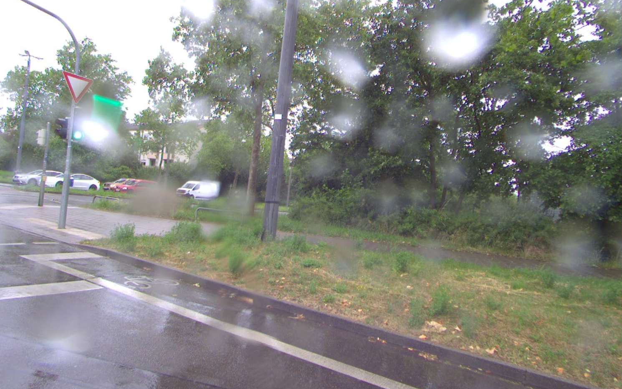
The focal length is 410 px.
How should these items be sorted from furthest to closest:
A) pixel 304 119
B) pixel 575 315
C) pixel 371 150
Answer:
pixel 304 119
pixel 371 150
pixel 575 315

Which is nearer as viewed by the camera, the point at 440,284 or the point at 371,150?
the point at 440,284

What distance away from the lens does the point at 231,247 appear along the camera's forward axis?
334 inches

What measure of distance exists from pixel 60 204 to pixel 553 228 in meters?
20.0

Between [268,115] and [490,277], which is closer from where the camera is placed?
[490,277]

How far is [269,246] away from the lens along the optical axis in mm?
9473

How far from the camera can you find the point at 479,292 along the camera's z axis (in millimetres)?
6946

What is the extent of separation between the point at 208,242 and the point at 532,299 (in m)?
6.56

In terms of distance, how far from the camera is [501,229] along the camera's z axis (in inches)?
554

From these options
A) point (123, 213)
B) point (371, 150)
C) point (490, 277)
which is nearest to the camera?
point (490, 277)

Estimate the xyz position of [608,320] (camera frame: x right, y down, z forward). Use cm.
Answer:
(418, 172, 602)

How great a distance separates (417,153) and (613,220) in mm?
8107

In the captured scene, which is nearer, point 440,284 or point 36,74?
point 440,284

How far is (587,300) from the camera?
6759 millimetres

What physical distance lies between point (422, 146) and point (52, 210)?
18.5m

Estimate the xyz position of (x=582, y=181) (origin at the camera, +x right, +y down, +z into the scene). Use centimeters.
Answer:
(851, -37, 1345)

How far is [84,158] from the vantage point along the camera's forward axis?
56.1 m

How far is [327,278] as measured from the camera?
7.12 metres

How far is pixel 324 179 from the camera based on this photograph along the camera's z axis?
3069cm

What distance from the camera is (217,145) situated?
58051mm

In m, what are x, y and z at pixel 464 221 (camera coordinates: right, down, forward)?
(5.35, 0.92, 14.69)

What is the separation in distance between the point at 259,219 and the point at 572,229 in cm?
1094

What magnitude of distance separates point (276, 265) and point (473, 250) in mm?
8528
